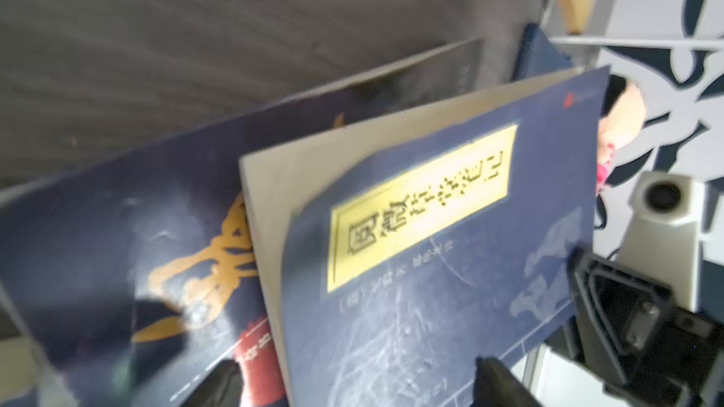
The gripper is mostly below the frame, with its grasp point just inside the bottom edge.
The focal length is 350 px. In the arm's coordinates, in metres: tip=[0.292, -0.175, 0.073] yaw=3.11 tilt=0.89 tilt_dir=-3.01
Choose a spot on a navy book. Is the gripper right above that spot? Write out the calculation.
Navy book: pixel (421, 217)
Going straight down, the gripper lands at: (301, 344)
Offset right in the picture ≈ 0.045 m
Offset up in the picture ≈ 0.027 m
Picture right, in the arm's axes = (cos(yaw), sin(yaw)) = (cos(3.11), sin(3.11)) = (-1.000, 0.032)
Picture up, in the arm's axes = (-sin(yaw), cos(yaw)) = (-0.032, -1.000)
Move = offset right × picture right + offset up × picture up = 0.045 × (-1.000, 0.032) + 0.027 × (-0.032, -1.000) = (-0.046, -0.026) m
New position = tip + move = (0.292, -0.175) + (-0.046, -0.026) = (0.246, -0.201) m
Length of the move = √((-0.046)² + (-0.026)²) = 0.053 m
Lined up (within 0.02 m)? 0.053 ≥ 0.02, so no
